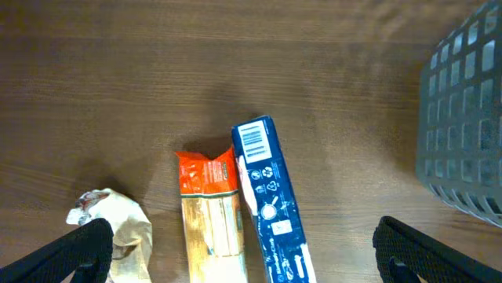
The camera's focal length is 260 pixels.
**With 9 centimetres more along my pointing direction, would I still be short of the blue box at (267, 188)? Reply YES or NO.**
YES.

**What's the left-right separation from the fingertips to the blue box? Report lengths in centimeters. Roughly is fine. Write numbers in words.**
Right: two centimetres.

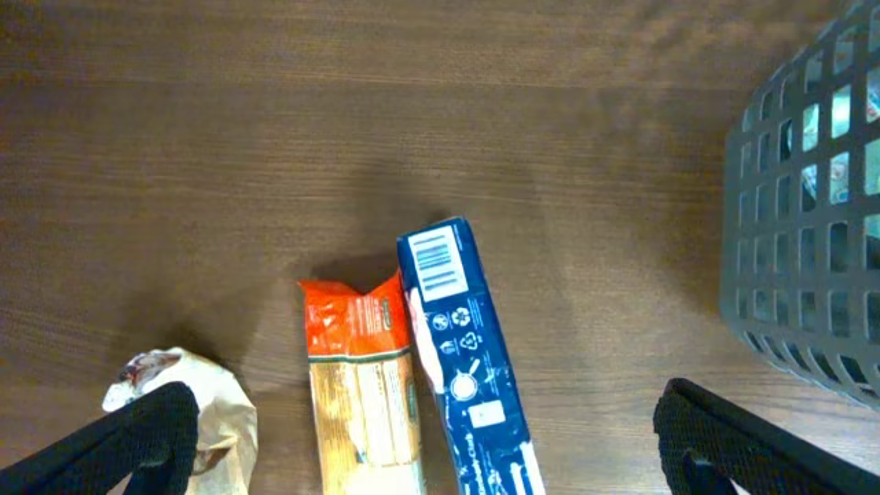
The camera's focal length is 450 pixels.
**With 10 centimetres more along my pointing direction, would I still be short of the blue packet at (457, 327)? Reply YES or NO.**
YES.

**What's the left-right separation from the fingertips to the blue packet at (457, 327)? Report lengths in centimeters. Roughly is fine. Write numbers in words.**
Right: one centimetre.

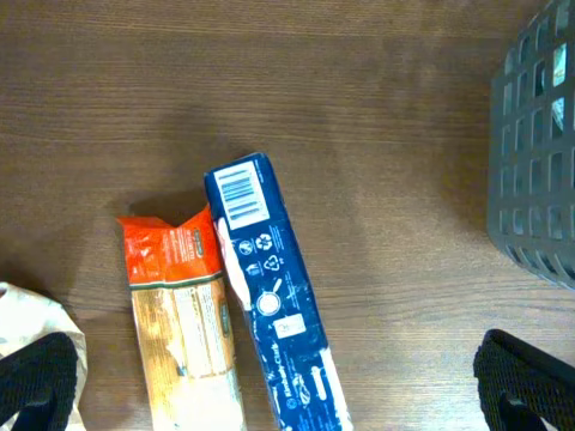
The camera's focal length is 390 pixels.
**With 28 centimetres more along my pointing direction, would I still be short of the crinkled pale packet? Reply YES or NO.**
NO.

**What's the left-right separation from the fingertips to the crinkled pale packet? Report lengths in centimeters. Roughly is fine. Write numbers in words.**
Left: twenty-two centimetres.

